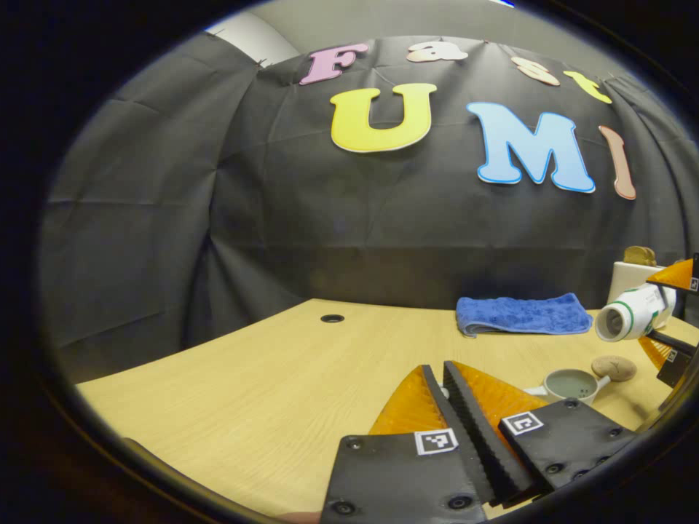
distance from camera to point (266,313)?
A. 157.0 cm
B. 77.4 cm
B
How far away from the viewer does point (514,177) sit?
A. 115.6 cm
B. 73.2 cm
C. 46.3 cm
C
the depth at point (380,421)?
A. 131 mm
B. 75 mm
B
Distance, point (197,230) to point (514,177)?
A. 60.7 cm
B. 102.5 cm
B
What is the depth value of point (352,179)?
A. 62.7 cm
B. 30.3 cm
A
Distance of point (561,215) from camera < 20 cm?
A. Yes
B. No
B
